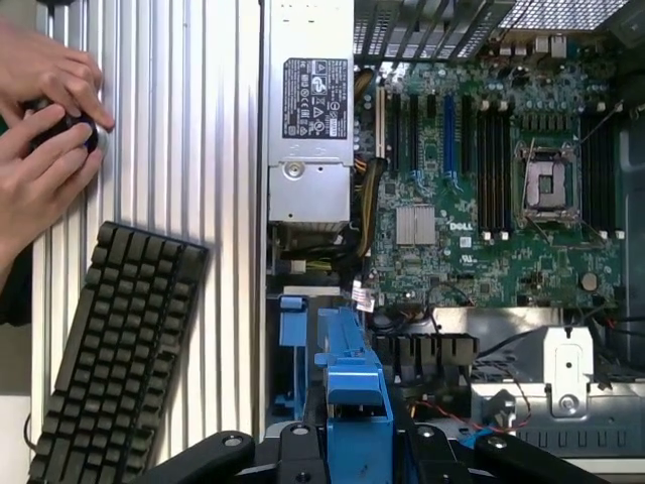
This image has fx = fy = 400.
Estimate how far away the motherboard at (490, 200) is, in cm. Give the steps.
Actual size ≈ 29.1 cm
Endpoints: (490, 59), (490, 307)
Size in the image = 307 − 59 = 248 px
Distance = focal length × actual size / size in the image = 400 × 29.1 / 248 = 46.9 cm
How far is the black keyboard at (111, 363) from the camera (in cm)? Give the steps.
Actual size ≈ 12.2 cm
Endpoints: (65, 350), (170, 380)
Size in the image = √((170 − 65)² + (380 − 350)²) = 109 px
Distance = focal length × actual size / size in the image = 400 × 12.2 / 109 = 44.8 cm
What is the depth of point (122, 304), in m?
0.44
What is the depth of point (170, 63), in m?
0.47
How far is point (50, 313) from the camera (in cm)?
47.0
